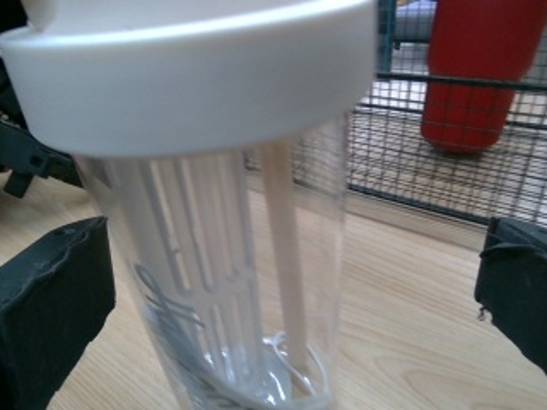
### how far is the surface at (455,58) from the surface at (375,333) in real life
23.6 cm

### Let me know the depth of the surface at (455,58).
30.7 cm

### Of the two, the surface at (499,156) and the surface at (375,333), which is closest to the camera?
The surface at (375,333)

